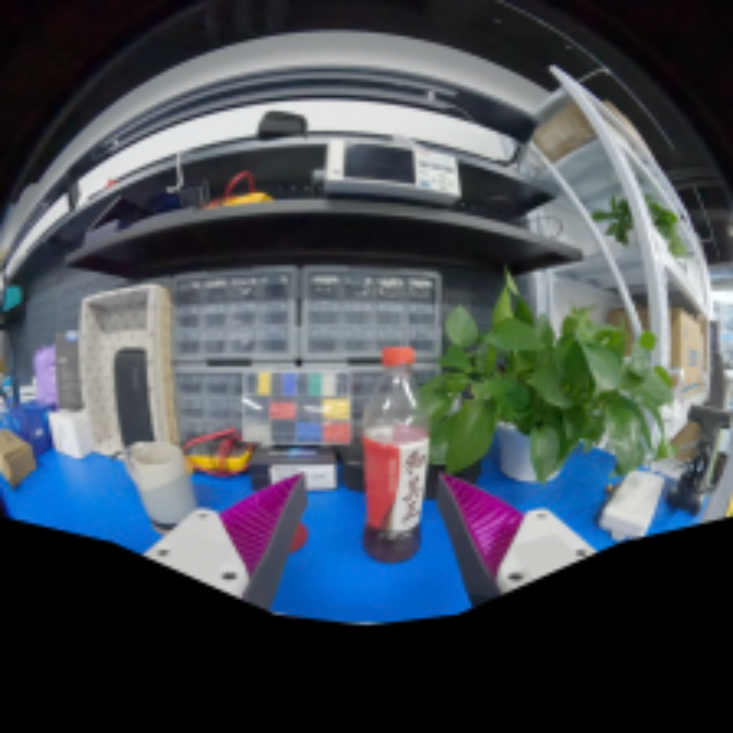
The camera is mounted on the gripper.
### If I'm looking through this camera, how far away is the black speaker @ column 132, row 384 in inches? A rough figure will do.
I'd say 16 in.

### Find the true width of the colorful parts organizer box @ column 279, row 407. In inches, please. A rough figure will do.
roughly 5 in

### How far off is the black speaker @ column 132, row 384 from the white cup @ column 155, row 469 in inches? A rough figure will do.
Close to 11 in.

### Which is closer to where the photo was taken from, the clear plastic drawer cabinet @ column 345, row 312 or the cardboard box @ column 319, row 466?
The cardboard box is closest.

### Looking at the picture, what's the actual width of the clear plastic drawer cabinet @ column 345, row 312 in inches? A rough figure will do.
7 in, roughly.

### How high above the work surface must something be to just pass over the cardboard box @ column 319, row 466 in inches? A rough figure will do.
Its top is 2 in up.

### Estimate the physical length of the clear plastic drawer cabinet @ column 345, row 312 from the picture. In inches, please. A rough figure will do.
I'd say 11 in.

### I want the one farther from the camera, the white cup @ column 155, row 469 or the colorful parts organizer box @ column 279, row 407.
The colorful parts organizer box is deeper.

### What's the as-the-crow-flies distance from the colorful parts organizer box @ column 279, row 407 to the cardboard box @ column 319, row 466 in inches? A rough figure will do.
Estimated: 5 in.

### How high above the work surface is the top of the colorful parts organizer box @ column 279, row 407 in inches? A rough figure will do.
Its top is 7 in up.

